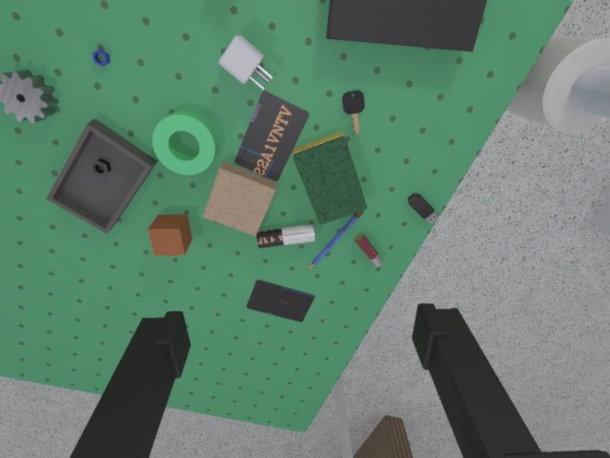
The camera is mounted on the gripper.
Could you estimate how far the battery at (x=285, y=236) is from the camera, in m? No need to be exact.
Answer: Maybe 0.43 meters.
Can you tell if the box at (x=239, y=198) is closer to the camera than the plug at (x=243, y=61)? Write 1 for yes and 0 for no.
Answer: 0
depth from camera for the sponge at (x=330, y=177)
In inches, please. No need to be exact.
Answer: About 15 inches from the camera.
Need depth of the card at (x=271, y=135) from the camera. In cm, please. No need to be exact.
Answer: Close to 39 centimeters.
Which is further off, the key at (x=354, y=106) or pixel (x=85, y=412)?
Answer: Pixel (x=85, y=412), by depth.
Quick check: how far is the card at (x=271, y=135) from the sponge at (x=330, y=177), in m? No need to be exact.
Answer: Straight line: 0.08 meters.
